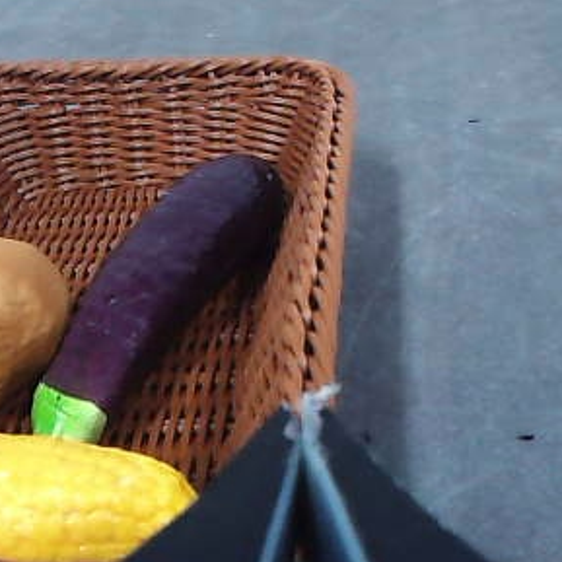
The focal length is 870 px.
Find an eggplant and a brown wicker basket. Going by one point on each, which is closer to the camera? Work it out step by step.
Eggplant: pixel (216, 218), depth ≈ 32.8 cm
Brown wicker basket: pixel (49, 152), depth ≈ 41.4 cm
Depths: 32.8 < 41.4
Closer: eggplant
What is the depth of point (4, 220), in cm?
39.9
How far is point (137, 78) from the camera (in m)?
0.40
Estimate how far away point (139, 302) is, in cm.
29.2
